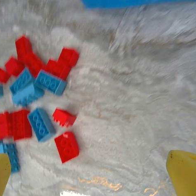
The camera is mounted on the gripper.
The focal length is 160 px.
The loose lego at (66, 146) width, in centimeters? 3.6 cm
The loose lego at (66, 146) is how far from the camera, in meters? 0.281 m
